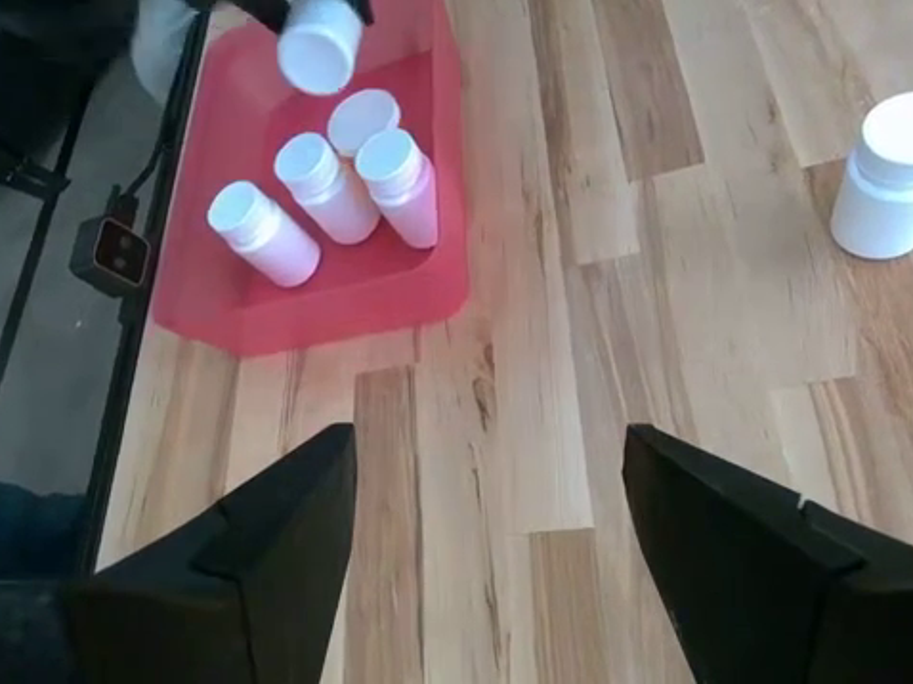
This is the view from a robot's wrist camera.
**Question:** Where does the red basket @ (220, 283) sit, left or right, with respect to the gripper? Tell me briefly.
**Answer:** The answer is left.

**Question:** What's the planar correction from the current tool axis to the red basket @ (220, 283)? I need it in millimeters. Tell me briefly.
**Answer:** Move 169 mm left and 62 mm down.

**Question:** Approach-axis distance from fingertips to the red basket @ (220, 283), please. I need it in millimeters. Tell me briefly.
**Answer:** Looks like 330 mm.

